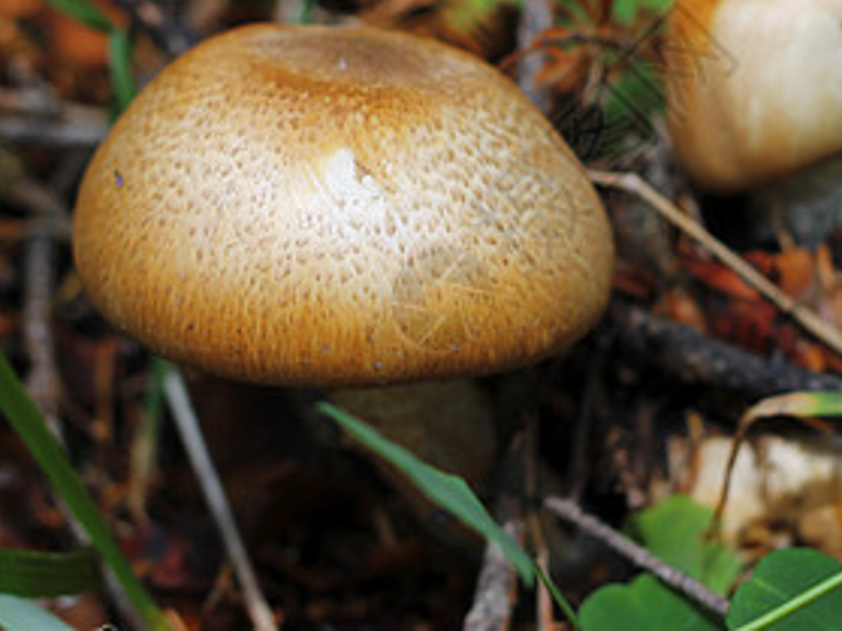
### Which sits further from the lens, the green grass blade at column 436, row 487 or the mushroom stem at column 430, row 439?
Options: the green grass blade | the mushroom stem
the mushroom stem

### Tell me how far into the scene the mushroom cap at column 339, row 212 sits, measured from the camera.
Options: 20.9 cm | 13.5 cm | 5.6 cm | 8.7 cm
20.9 cm

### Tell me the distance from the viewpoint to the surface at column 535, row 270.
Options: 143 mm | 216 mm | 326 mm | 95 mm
216 mm

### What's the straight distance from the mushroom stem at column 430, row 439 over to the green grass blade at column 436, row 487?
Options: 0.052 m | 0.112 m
0.052 m

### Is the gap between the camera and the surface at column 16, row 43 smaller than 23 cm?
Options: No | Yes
No

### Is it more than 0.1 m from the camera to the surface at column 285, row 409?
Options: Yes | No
Yes

